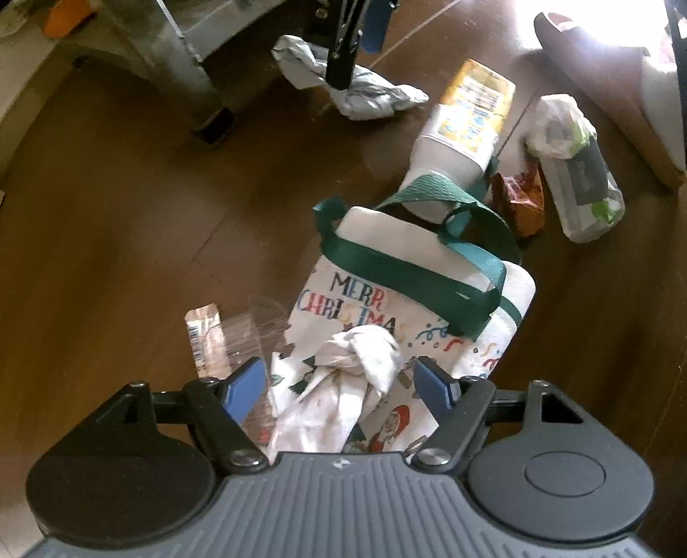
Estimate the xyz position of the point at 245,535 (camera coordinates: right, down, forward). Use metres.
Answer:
(-0.015, 0.040, 0.040)

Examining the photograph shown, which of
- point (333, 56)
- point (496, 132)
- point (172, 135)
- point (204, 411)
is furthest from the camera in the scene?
point (172, 135)

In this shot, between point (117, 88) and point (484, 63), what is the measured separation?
0.445 meters

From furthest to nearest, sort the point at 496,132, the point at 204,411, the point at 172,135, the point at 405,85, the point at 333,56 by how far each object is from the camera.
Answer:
the point at 172,135, the point at 405,85, the point at 496,132, the point at 333,56, the point at 204,411

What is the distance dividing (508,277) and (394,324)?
0.068 meters

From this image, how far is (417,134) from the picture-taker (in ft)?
0.755

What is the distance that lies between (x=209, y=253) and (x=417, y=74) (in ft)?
0.790

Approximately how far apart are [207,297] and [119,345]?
3.98 inches

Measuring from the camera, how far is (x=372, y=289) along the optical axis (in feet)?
0.569

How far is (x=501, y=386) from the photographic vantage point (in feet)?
0.634

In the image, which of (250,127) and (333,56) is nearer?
(333,56)

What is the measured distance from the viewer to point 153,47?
144 millimetres

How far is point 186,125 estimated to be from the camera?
227 mm

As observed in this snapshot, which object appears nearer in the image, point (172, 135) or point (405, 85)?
point (405, 85)

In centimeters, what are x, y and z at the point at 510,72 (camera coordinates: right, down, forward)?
(17.4, -21.7, 23.3)

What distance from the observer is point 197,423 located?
0.071 m

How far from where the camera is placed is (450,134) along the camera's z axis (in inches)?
6.77

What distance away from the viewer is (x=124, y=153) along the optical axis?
0.265m

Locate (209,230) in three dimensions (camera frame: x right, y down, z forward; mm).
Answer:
(-99, -46, 236)

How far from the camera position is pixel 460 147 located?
17.1 cm

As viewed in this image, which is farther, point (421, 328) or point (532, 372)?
point (532, 372)

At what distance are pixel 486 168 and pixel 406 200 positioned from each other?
0.064m

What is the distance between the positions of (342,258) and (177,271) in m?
0.142
